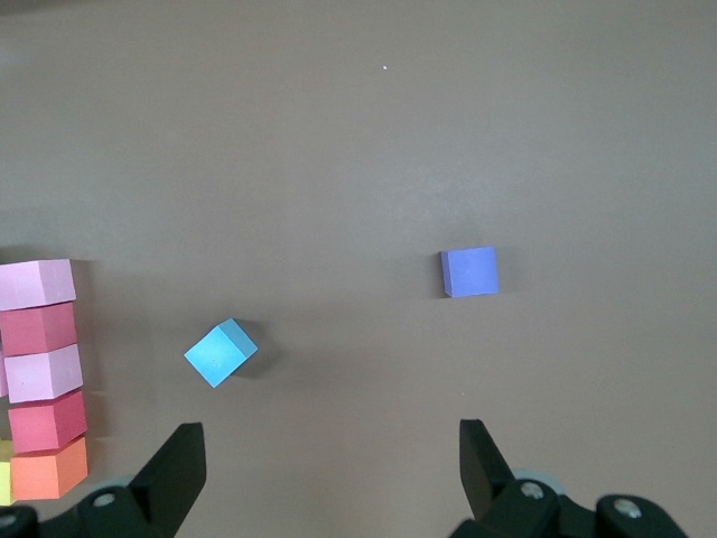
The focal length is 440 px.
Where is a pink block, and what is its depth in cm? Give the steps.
Pixel: (40, 283)
Endpoints: (32, 261), (38, 305)
Size in the image = √((38 − 32)² + (305 − 261)²) = 44 px
True size ≈ 5.9 cm
Depth = focal length × true size ÷ size in the image = 440 × 5.9 ÷ 44 = 59.0 cm
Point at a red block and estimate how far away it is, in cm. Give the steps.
Pixel: (40, 330)
Endpoints: (35, 309), (41, 352)
Size in the image = √((41 − 35)² + (352 − 309)²) = 43 px
True size ≈ 5.8 cm
Depth = focal length × true size ÷ size in the image = 440 × 5.8 ÷ 43 = 59.3 cm
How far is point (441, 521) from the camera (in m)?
0.628
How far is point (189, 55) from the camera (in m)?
0.599
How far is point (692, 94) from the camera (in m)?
0.581
